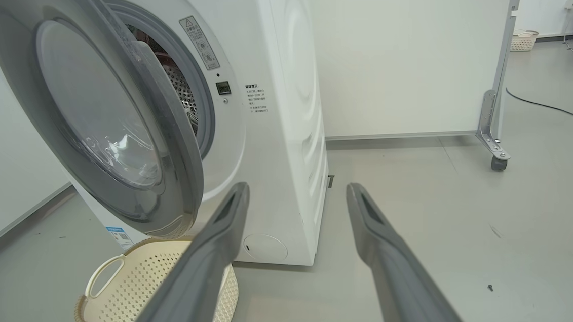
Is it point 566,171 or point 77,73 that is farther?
point 566,171

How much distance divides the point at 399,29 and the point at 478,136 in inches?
20.18

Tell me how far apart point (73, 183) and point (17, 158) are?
67.5 centimetres

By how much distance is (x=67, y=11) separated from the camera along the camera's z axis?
0.29m

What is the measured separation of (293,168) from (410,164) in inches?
27.02

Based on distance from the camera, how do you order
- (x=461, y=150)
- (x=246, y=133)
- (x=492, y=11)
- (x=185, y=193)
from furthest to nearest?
(x=461, y=150) → (x=492, y=11) → (x=246, y=133) → (x=185, y=193)

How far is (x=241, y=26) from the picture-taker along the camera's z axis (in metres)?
0.36

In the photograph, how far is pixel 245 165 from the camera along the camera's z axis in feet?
1.59

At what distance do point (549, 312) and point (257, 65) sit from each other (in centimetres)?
71.7

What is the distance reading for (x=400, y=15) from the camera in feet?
2.70

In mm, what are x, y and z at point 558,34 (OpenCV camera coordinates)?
(2429, -1139, 2196)

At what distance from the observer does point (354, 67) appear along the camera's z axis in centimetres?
93.3

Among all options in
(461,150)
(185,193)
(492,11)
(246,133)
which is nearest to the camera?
(185,193)

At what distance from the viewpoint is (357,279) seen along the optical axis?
58.6 centimetres

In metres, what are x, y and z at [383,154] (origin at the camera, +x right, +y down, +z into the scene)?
(0.414, -0.028, 1.080)

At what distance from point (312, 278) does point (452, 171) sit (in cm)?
66.0

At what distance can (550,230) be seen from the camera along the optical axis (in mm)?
604

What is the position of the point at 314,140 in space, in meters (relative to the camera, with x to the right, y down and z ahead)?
(0.076, -0.056, 0.687)

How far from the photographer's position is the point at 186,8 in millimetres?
379

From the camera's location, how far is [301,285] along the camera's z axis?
0.59 meters

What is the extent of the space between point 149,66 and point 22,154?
3.985ft

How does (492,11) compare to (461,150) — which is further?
(461,150)

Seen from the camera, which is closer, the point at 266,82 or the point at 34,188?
the point at 266,82
